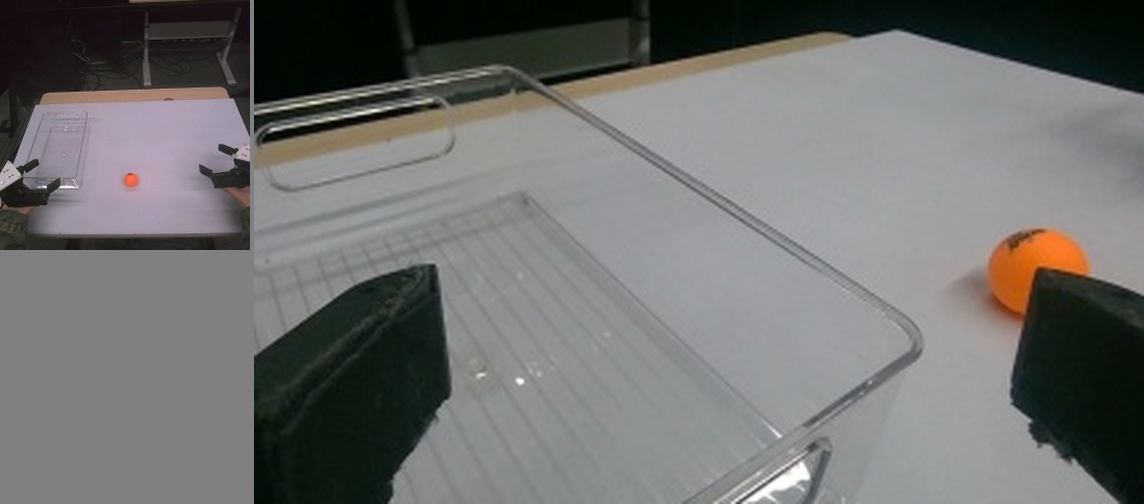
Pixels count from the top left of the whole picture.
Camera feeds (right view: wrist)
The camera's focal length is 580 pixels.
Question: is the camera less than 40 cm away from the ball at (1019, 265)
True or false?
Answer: True.

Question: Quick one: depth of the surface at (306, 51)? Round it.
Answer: Its depth is about 107 cm.

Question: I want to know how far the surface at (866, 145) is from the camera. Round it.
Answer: Depth: 44 cm.

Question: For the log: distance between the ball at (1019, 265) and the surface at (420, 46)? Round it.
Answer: About 175 cm.

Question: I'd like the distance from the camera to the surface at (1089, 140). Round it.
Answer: Approximately 47 cm.

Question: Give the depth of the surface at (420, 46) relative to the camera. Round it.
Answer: Looks like 162 cm.

